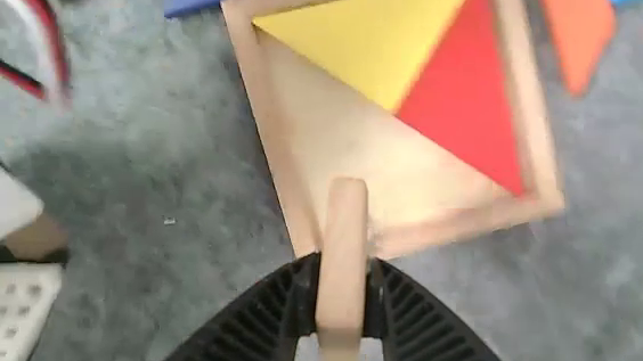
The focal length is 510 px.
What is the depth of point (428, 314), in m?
0.107
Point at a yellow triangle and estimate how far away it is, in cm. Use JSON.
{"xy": [373, 39], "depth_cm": 22.1}
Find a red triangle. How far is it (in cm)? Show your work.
Pixel: (457, 104)
Endpoints: (403, 104), (504, 85)
Size in pixels = √((504 - 403)² + (104 - 85)²) = 103 px
Actual size ≈ 4.6 cm
Depth = focal length · actual size / size in pixels = 510 · 4.6 / 103 = 22.8 cm
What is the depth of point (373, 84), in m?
0.223
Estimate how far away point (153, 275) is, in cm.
23.2
